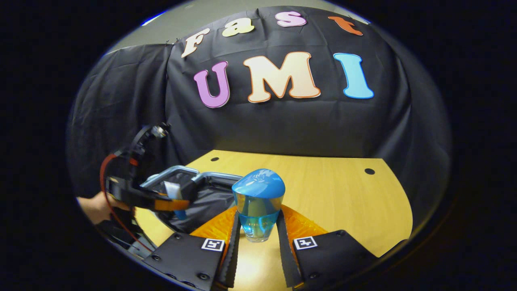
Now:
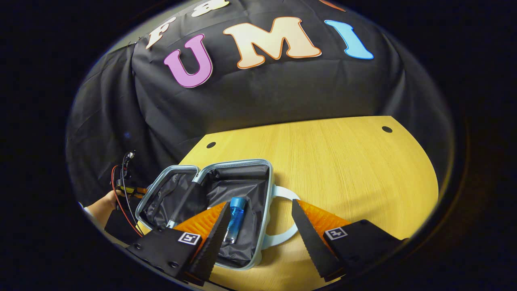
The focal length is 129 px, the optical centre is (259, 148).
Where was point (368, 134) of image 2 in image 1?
[346, 173]
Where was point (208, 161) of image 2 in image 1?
[208, 170]
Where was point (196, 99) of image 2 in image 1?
[213, 118]
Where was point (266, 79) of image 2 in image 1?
[269, 115]
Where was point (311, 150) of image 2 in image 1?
[287, 179]
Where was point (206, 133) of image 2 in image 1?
[214, 149]
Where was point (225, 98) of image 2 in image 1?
[235, 124]
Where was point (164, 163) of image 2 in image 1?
[172, 163]
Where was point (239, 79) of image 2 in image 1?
[248, 109]
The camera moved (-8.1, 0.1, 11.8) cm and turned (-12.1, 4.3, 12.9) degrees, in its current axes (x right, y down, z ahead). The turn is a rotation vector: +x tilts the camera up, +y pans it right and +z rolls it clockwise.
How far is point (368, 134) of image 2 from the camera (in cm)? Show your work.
Match in image 1: (346, 173)
Lens distortion: too large to triangulate
Depth by eye ≈ 38.7 cm
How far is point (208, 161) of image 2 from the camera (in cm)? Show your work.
Match in image 1: (208, 170)
Lens distortion: small
With the camera's turn undone = (208, 170) rotated by (12.1, -4.3, -12.9) degrees = (201, 155)
Parallax in x = 201 − 208 = -7 px, too small to triangulate
Depth by eye ≈ 51.0 cm
